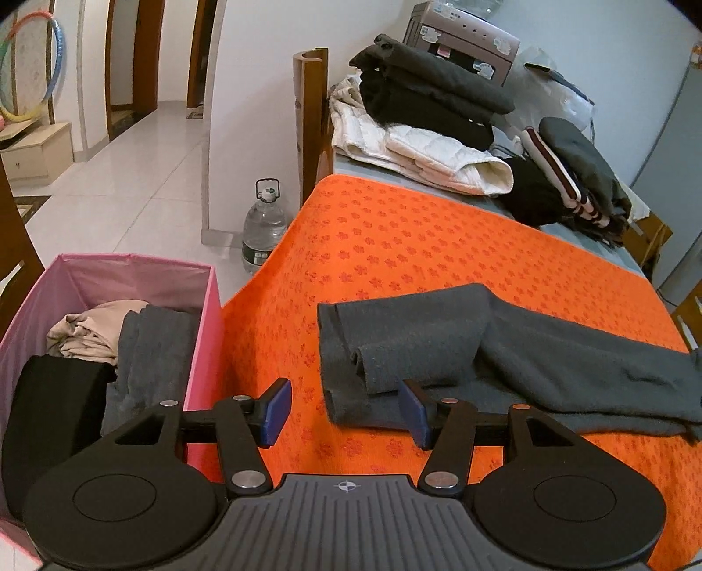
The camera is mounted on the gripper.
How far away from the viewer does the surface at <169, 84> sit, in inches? 95 in
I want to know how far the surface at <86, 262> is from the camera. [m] 0.37 m
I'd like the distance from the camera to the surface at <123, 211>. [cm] 141 cm
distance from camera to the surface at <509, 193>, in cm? 47 cm
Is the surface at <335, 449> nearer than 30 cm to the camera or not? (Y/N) Y
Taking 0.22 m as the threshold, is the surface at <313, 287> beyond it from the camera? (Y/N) Y
